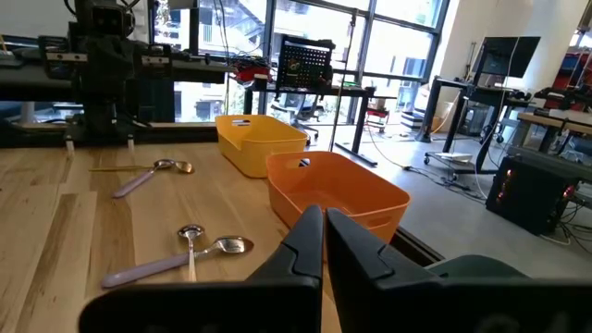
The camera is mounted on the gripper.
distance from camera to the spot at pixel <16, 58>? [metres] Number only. 1.03
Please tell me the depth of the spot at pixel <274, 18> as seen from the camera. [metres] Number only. 3.59
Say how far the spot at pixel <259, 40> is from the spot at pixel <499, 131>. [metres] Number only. 3.00
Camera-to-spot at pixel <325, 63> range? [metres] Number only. 2.53
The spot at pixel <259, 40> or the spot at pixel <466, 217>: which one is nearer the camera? spot at pixel <466, 217>
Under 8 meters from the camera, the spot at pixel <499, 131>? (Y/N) Y
